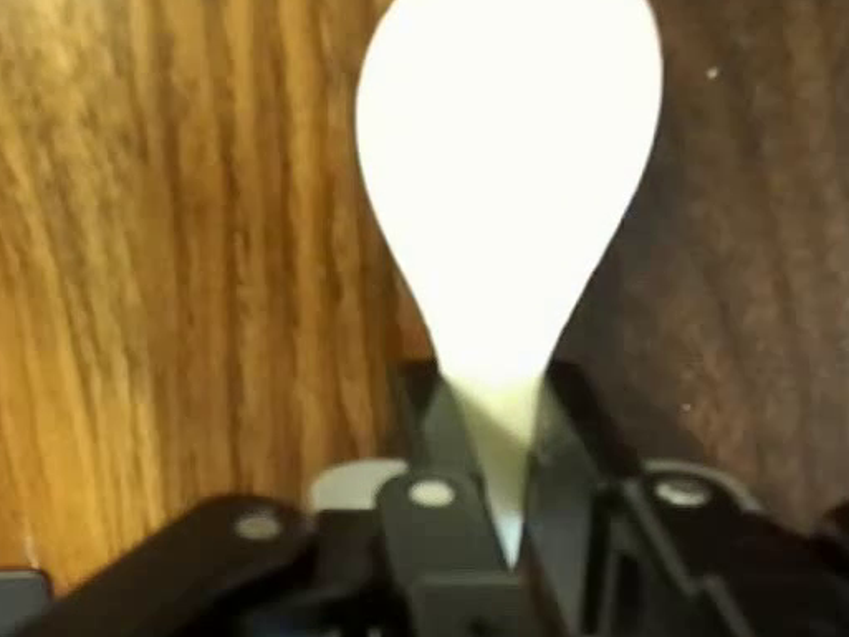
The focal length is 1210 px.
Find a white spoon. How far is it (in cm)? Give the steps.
Position in the image: (513, 65)
Opposite edges: (367, 192), (593, 267)
Size in the image = sqrt((593 - 367)^2 + (267 - 192)^2) = 238 px
True size: about 3.1 cm
Depth = focal length * true size / size in the image = 1210 * 3.1 / 238 = 15.8 cm
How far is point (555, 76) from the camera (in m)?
0.15
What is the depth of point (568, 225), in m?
0.16
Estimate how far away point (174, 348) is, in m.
0.18
